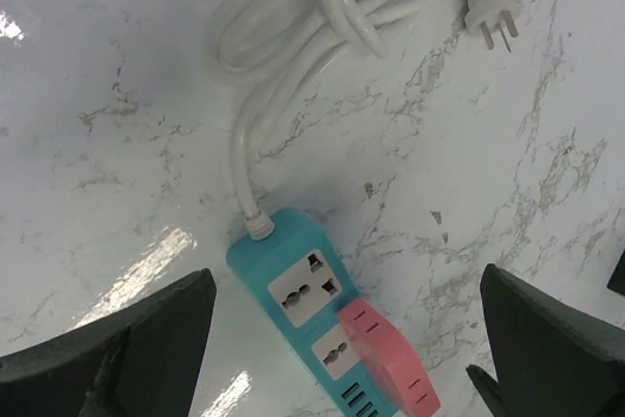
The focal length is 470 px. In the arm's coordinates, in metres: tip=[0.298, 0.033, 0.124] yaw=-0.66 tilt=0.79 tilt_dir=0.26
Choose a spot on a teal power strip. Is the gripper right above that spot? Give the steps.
Teal power strip: pixel (292, 269)
Going straight down, the gripper lands at: (231, 205)
Error right in the image ≈ 0.020 m
Error up in the image ≈ -0.031 m
Image right, in the arm's axes = (cos(yaw), sin(yaw)) = (cos(-0.66), sin(-0.66)) = (0.790, -0.613)
Image up, in the arm's axes = (-sin(yaw), cos(yaw)) = (0.613, 0.790)
Move = error right × image right + error up × image up = 0.020 × (0.790, -0.613) + (-0.031) × (0.613, 0.790) = (-0.003, -0.037) m
Target = tip + move = (0.298, 0.033) + (-0.003, -0.037) = (0.295, -0.004) m
Length of the move = √((-0.003)² + (-0.037)²) = 0.037 m
Lined up (within 0.02 m)? 0.037 ≥ 0.02, so no
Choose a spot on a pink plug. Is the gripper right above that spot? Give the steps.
Pink plug: pixel (393, 361)
Going straight down, the gripper lands at: (231, 205)
Error right in the image ≈ 0.047 m
Error up in the image ≈ -0.064 m
Image right, in the arm's axes = (cos(yaw), sin(yaw)) = (cos(-0.66), sin(-0.66)) = (0.790, -0.613)
Image up, in the arm's axes = (-sin(yaw), cos(yaw)) = (0.613, 0.790)
Move = error right × image right + error up × image up = 0.047 × (0.790, -0.613) + (-0.064) × (0.613, 0.790) = (-0.002, -0.079) m
Target = tip + move = (0.298, 0.033) + (-0.002, -0.079) = (0.296, -0.046) m
Length of the move = √((-0.002)² + (-0.079)²) = 0.079 m
Lined up (within 0.02 m)? 0.079 ≥ 0.02, so no
